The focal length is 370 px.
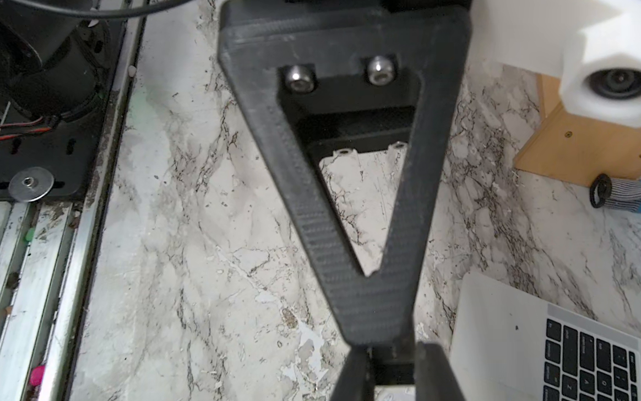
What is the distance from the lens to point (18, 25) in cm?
27.3

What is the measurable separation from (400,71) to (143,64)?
406mm

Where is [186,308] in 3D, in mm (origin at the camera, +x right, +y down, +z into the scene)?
(-106, 81, 343)

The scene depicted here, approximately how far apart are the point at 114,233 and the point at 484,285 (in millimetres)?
343

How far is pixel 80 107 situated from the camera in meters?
0.376

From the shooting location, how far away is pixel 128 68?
0.421 meters

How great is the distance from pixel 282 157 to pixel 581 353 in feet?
1.298

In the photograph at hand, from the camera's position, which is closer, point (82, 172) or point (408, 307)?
point (408, 307)

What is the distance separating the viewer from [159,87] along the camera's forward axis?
41.8 cm

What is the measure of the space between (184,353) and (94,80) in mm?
248

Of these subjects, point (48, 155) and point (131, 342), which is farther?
point (48, 155)

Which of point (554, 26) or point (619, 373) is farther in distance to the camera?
point (619, 373)

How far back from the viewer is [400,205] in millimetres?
90

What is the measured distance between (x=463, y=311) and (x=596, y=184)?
9.43 inches

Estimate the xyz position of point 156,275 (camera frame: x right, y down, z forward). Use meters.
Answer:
(-0.134, 0.056, 0.351)

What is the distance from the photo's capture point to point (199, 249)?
361 millimetres

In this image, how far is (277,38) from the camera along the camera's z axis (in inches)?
3.90

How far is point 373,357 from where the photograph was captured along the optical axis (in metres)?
0.096

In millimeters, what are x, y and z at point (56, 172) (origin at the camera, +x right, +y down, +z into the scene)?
(-220, -25, 362)

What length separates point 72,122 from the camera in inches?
14.94

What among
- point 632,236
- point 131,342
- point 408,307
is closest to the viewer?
point 408,307

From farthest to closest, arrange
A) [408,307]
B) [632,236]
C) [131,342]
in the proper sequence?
[632,236], [131,342], [408,307]

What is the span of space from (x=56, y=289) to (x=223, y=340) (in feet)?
0.443
